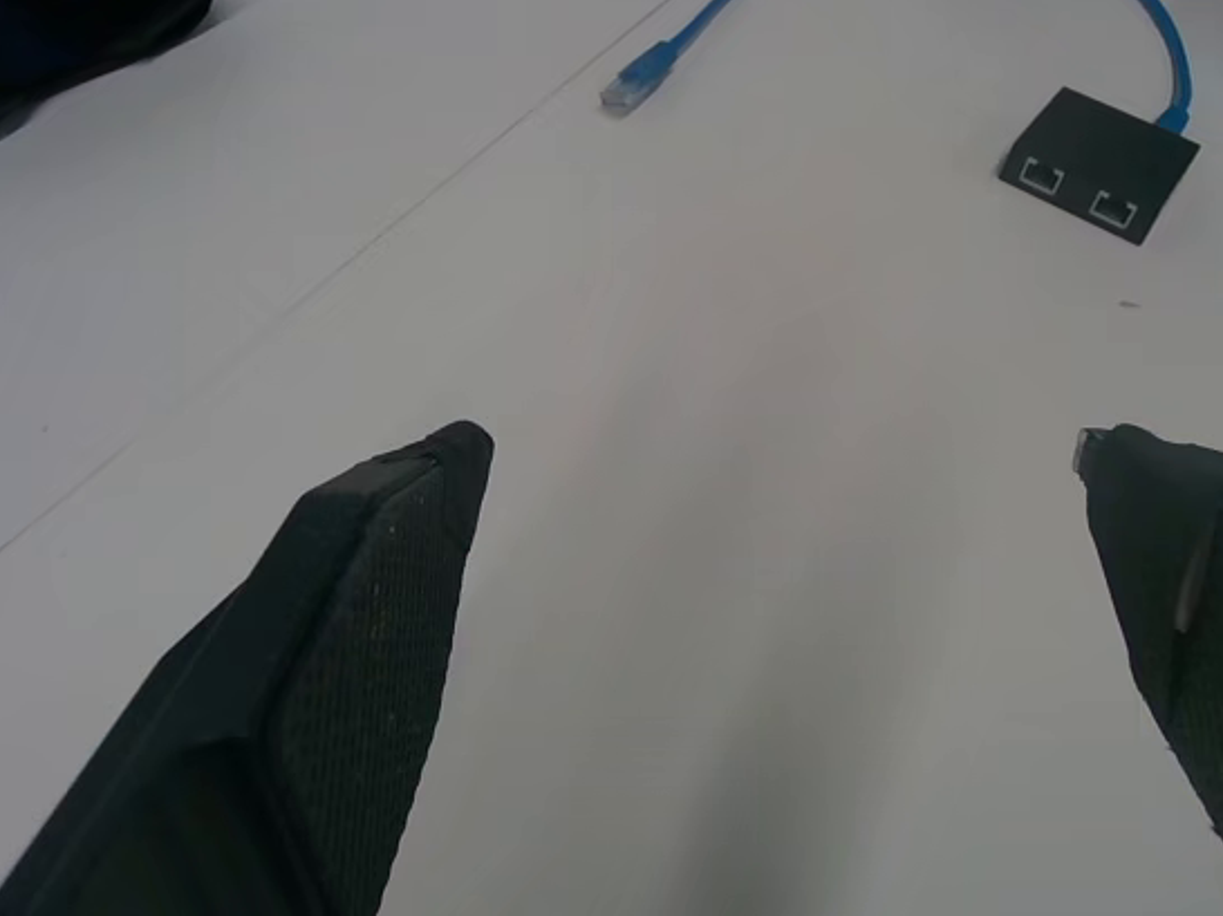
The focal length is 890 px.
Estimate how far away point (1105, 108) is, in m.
0.31
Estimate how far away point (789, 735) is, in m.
0.19
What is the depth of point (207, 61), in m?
0.35
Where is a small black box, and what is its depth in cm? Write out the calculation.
Location: (1094, 160)
Edge pixels: (1028, 128), (1167, 194)
Span in the image = √((1167 - 1028)² + (194 - 128)²) = 154 px
Real span ≈ 5.0 cm
Depth = focal length · real span / span in the image = 890 · 5.0 / 154 = 28.9 cm
